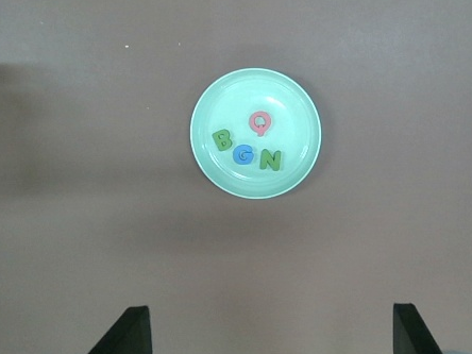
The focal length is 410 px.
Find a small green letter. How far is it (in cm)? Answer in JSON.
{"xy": [269, 159], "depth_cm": 64.7}
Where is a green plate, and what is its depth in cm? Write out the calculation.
Position in the image: (255, 123)
Endpoints: (190, 133), (320, 133)
Size in pixels = 320 - 190 = 130 px
True size ≈ 19.7 cm
Depth = focal length * true size / size in pixels = 410 * 19.7 / 130 = 62.1 cm
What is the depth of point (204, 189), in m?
0.661
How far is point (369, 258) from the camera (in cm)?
67.6
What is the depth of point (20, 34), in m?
0.626
